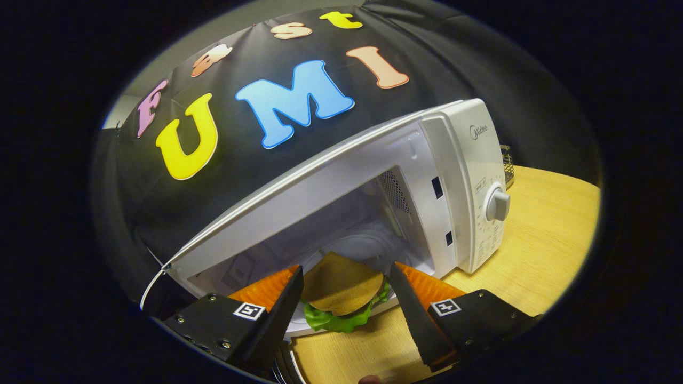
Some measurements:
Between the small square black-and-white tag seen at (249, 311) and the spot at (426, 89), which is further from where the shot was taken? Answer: The spot at (426, 89) is the more distant one.
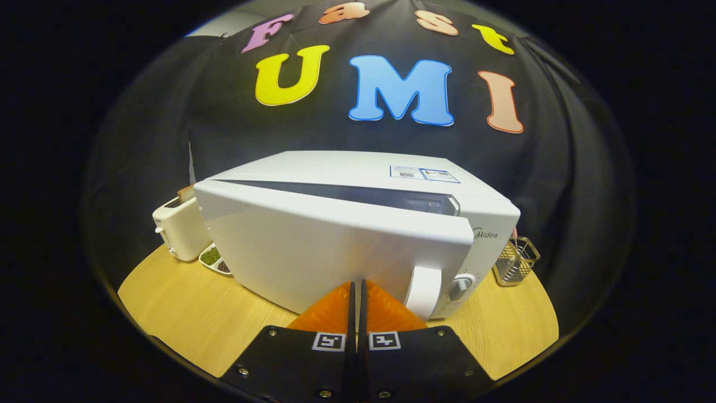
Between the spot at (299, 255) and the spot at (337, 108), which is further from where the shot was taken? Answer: The spot at (337, 108) is the more distant one.
